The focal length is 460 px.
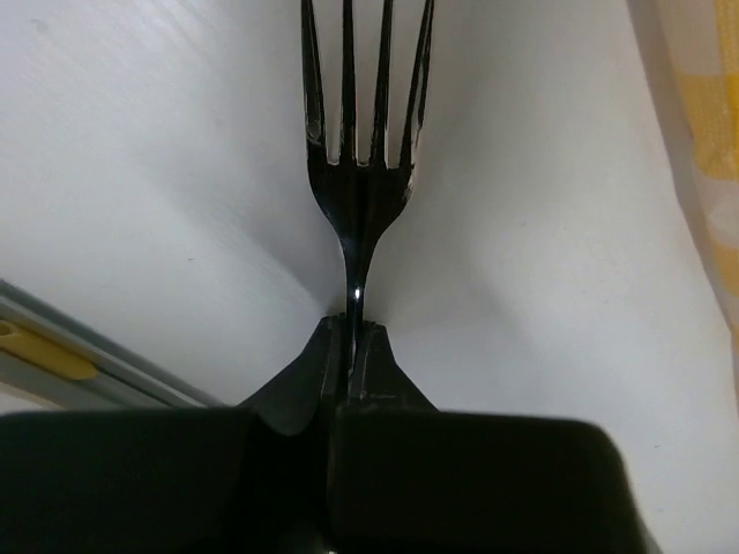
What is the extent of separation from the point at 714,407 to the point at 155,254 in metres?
0.23

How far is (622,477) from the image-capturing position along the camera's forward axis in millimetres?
33

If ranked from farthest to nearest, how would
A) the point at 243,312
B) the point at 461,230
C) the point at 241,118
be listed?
the point at 243,312 → the point at 461,230 → the point at 241,118

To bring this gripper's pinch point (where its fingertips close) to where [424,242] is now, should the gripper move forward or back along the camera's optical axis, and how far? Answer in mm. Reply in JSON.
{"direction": "back", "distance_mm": 20}

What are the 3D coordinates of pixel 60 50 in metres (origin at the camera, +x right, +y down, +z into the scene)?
(-0.064, -0.048, 0.092)

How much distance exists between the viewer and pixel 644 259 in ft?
0.45

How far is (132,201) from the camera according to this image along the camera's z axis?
0.387 feet

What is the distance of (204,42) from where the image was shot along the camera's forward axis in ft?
0.30

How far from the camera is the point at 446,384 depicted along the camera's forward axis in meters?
0.18

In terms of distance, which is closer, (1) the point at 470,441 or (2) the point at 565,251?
(1) the point at 470,441

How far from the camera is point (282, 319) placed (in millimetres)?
151

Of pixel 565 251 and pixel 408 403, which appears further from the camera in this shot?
pixel 565 251

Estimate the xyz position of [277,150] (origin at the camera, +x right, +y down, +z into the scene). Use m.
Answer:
(-0.022, -0.031, 0.109)

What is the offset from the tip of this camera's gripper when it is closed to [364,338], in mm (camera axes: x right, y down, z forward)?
(5, -1, -24)

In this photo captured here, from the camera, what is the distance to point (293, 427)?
65mm

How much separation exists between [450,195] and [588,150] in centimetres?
3.5

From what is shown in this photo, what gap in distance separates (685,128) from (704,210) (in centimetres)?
2.1

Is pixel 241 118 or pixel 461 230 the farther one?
pixel 461 230

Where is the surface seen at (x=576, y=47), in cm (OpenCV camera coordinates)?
(4.3, -4.9, 9.4)

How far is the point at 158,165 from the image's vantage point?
111 mm

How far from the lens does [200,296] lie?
143 millimetres

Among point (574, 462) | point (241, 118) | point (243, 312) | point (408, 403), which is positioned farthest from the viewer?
point (243, 312)

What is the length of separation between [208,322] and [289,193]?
6.0 cm

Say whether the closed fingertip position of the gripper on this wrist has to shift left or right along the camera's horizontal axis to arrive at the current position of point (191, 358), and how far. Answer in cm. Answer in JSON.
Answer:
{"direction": "left", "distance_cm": 5.9}

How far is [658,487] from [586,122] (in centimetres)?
24.7

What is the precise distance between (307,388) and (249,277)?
0.190 ft

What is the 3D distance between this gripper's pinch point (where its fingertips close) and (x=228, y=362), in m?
0.05
